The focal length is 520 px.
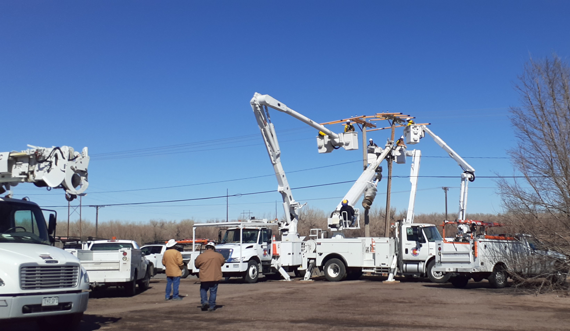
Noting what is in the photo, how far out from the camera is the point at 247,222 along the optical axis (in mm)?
21766

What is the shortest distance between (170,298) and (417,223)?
1101 centimetres

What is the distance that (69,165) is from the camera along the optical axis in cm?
961

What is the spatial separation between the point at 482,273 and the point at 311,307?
7.83 metres

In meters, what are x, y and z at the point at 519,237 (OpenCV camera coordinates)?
(7.54, 2.33, 16.67)

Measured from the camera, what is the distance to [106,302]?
14445mm

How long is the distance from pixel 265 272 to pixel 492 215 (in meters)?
9.54

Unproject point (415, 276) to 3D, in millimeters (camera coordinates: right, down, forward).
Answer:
(5787, 4948, 23047)

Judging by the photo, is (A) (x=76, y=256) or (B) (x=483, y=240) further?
(B) (x=483, y=240)

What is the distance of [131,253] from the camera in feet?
52.3

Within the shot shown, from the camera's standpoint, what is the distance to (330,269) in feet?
72.8

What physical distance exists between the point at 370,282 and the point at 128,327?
1336cm

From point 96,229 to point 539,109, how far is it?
59337 mm

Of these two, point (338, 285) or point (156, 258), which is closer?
point (338, 285)

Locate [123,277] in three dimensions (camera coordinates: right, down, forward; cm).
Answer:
(-485, 337, 1557)

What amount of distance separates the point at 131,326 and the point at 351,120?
1922 centimetres

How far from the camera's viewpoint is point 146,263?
1864 cm

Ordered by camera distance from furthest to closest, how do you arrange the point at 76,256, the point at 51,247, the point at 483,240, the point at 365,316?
the point at 483,240, the point at 76,256, the point at 365,316, the point at 51,247

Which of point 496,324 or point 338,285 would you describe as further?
point 338,285

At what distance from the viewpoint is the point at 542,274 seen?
15305 millimetres

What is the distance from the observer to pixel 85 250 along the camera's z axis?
45.7 feet

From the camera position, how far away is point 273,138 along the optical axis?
2342 centimetres

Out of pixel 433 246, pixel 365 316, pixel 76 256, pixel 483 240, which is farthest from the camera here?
pixel 433 246
